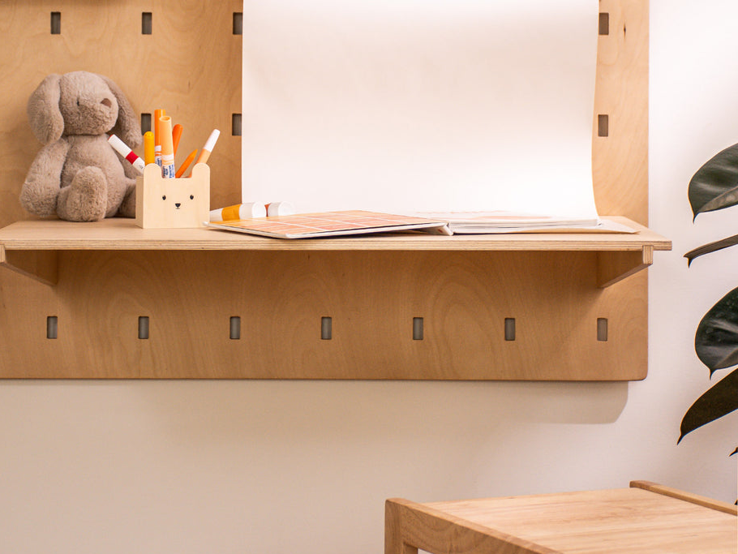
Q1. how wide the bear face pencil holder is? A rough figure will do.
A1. 0.1 m

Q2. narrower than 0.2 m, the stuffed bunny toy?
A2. Yep

